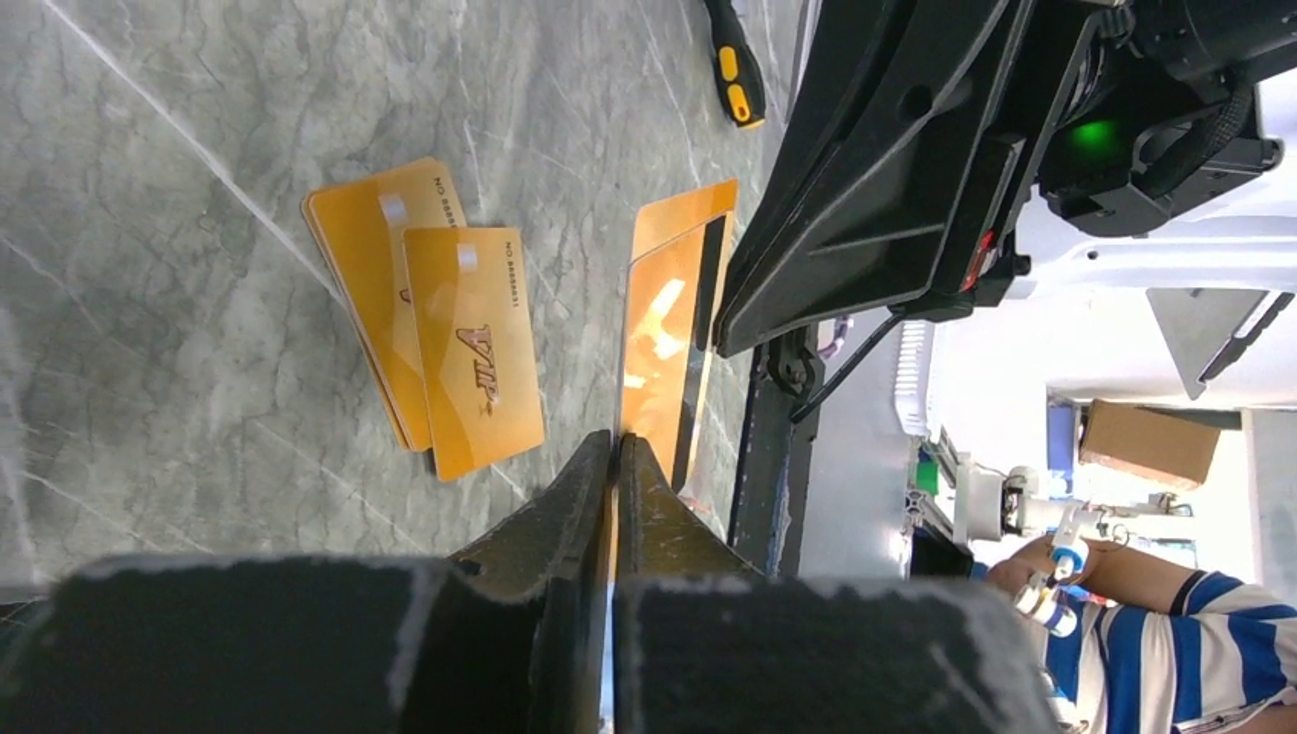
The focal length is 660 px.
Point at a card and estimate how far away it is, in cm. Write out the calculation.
Location: (465, 260)
Opposite edges: (461, 228), (491, 463)
Apparent size = √((491 − 461)² + (463 − 228)²) = 237 px
Real size ≈ 8.5 cm
Depth = focal length × real size / apparent size = 660 × 8.5 / 237 = 23.7 cm
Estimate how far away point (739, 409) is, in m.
0.434
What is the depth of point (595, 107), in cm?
30.6
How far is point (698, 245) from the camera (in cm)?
15.6
